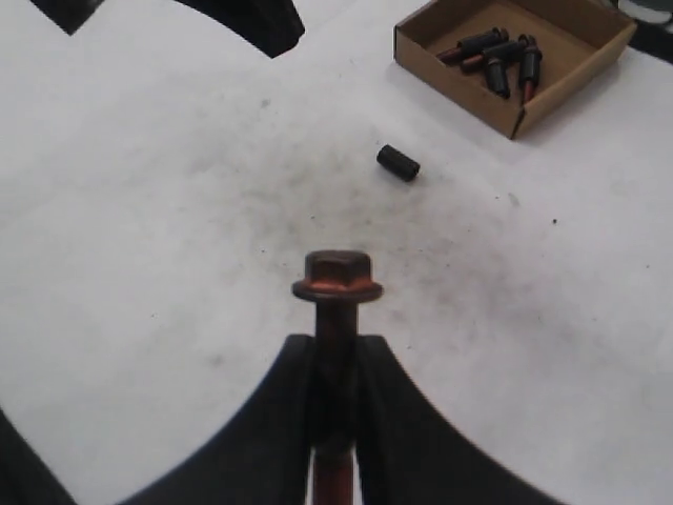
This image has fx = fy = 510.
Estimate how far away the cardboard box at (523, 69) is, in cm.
51.0
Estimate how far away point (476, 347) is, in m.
0.397
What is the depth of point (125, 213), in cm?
47.0
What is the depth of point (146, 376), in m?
0.391
